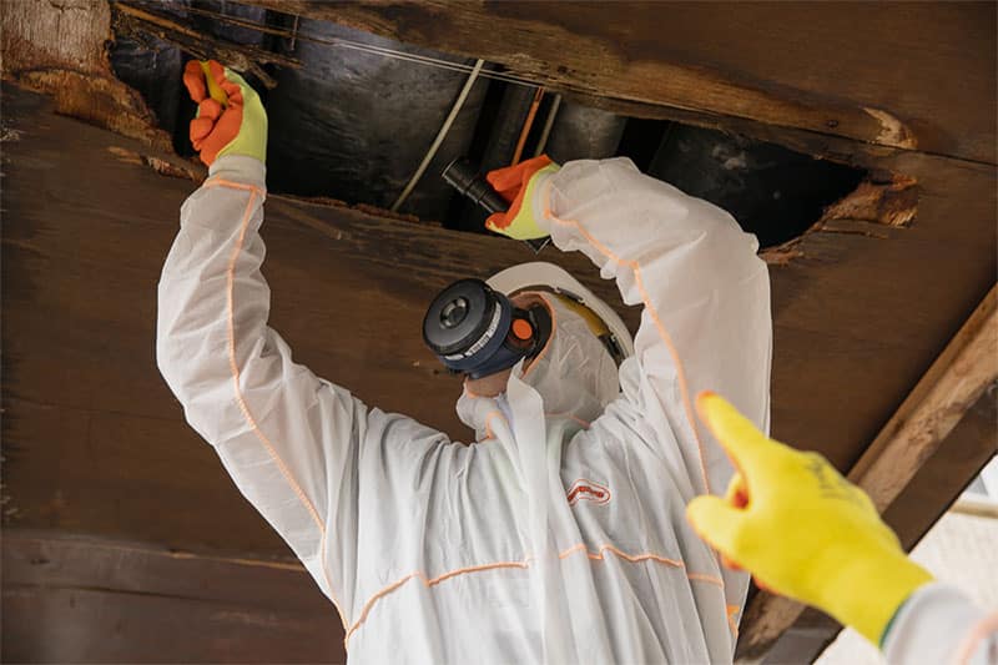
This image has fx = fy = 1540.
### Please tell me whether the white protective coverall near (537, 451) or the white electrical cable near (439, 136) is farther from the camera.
white electrical cable

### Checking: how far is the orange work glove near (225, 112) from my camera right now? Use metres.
1.93

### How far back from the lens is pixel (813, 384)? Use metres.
2.42

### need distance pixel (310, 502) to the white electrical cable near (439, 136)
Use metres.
0.56

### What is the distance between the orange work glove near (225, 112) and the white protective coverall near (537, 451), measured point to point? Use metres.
0.58

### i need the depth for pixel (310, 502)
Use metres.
1.90

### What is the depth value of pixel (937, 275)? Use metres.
2.25

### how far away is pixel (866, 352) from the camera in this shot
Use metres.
2.37

